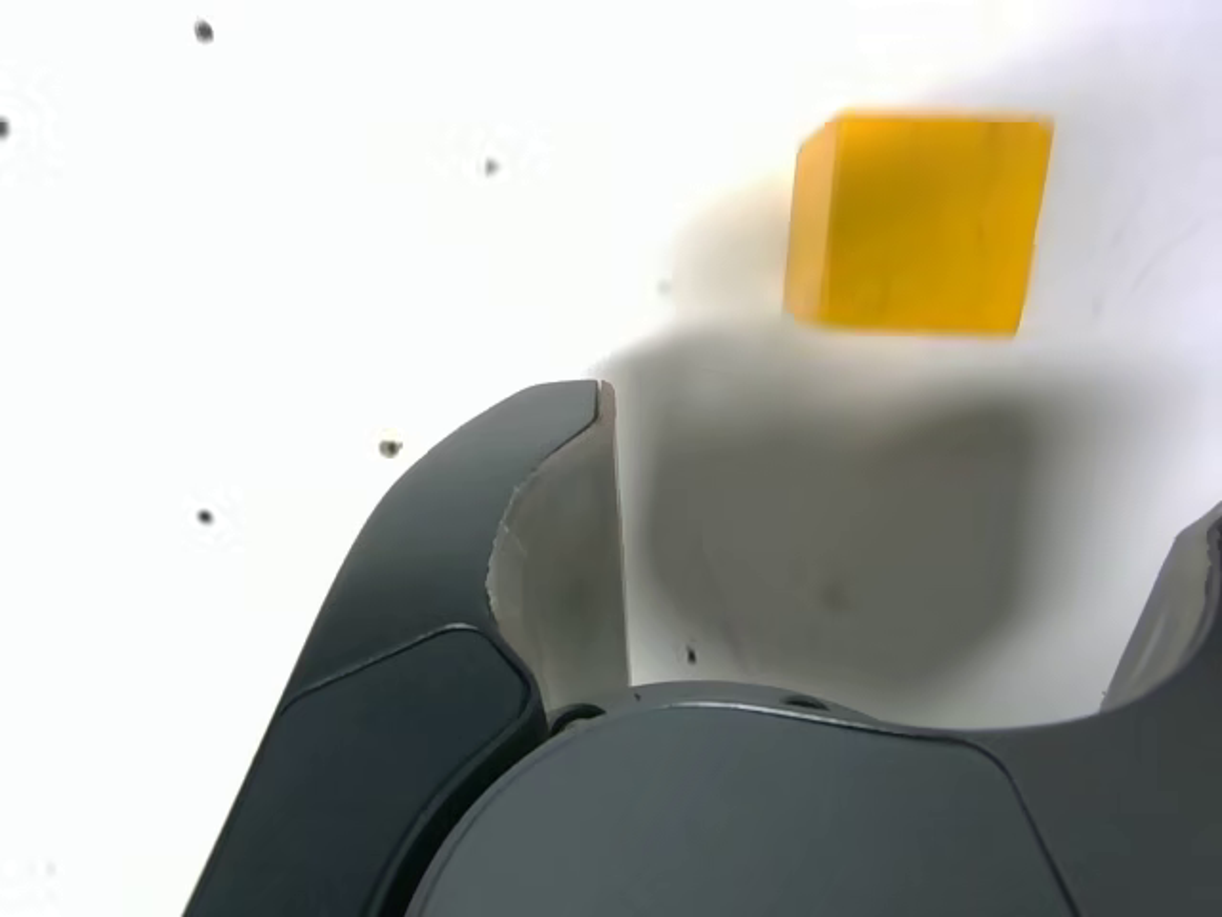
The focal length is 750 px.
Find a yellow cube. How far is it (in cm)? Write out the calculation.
Position in the image: (913, 218)
Edges: (791, 216), (1033, 229)
Span in pixels = sqrt((1033 - 791)**2 + (229 - 216)**2) = 242 px
True span ~ 5.0 cm
Depth = focal length * true span / span in pixels = 750 * 5.0 / 242 = 15.5 cm
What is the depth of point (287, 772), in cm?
6.4
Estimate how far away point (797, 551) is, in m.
0.20
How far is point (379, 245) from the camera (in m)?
0.19
